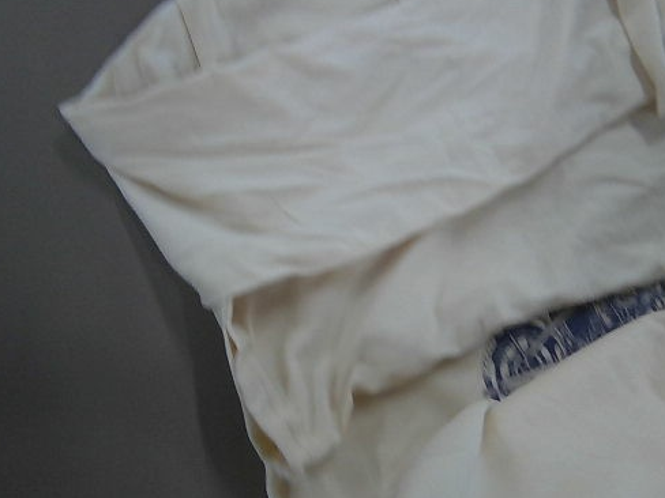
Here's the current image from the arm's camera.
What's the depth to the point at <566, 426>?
About 240mm.
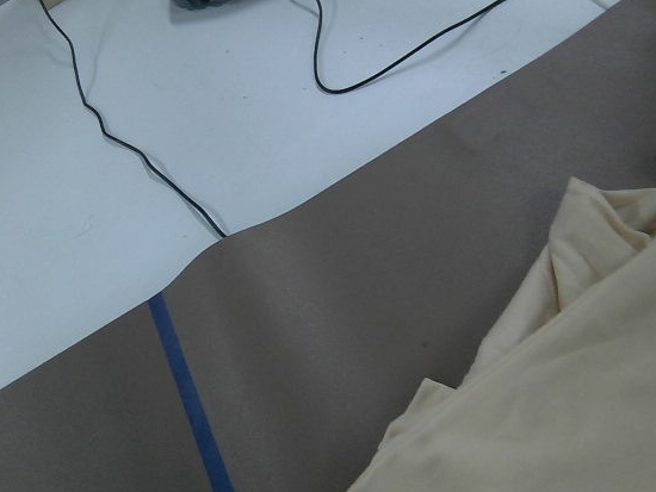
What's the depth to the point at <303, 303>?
About 301mm.
